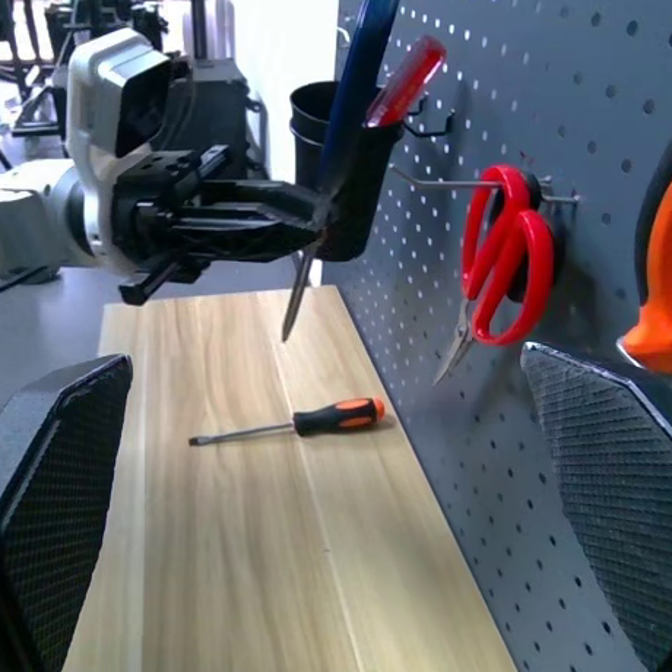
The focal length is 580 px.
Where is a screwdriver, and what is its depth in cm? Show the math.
Position in the image: (348, 415)
Endpoints: (199, 445), (383, 408)
Span in the image = sqrt((383 - 199)**2 + (445 - 408)**2) = 188 px
True span ~ 16.9 cm
Distance from the camera = focal length * true span / span in the image = 580 * 16.9 / 188 = 52.1 cm
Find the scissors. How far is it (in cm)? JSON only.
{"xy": [520, 237], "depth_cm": 26.2}
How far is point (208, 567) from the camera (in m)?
0.407
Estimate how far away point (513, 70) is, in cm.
31.2
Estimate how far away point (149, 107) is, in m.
0.294
